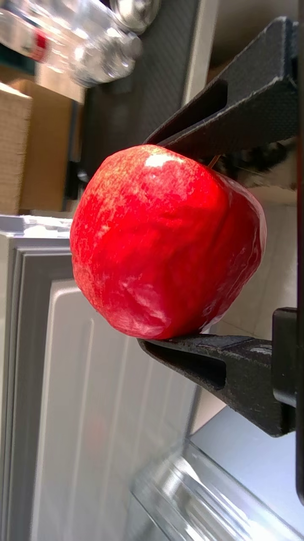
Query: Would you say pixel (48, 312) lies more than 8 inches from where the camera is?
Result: Yes.
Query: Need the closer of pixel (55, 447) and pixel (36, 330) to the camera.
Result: Pixel (36, 330) is nearer the lens.
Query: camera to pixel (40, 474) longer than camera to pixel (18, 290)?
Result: Yes.
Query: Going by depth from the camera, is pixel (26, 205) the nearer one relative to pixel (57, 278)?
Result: No.
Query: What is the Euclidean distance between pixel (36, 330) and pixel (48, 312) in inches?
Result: I'd say 0.8 inches.
